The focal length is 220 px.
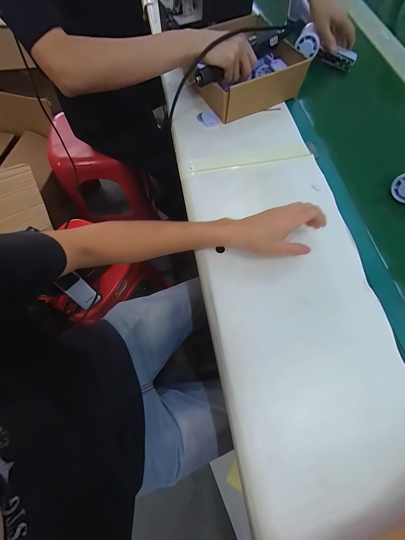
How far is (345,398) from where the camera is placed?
0.301 m

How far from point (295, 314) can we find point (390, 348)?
0.426 ft

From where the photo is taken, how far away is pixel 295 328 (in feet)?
1.168

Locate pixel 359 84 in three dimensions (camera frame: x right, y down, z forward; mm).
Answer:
(389, -460, 556)

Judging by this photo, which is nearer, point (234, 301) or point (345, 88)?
point (234, 301)

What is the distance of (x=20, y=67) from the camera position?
1.087 meters

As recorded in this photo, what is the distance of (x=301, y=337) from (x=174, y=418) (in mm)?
298

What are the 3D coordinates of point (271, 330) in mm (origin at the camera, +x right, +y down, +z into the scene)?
(112, 98, 364)

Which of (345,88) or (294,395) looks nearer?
(294,395)

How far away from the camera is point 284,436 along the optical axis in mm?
293

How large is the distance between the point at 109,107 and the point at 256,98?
0.387m

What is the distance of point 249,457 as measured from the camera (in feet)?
0.937

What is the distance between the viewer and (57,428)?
0.440 metres

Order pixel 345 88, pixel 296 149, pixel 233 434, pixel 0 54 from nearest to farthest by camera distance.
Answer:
pixel 233 434 → pixel 296 149 → pixel 345 88 → pixel 0 54

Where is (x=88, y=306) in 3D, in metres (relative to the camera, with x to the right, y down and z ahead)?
(-0.293, 0.095, 0.577)

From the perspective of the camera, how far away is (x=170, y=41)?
37.8cm

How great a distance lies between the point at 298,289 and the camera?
0.366m

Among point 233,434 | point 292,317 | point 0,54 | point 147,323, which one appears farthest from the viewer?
point 0,54

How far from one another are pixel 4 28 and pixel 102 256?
1.559 metres

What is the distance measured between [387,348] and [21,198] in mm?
1017

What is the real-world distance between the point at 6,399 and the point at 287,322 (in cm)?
53.9

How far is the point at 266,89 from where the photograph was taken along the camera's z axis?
44.2 centimetres

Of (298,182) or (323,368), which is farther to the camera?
(298,182)
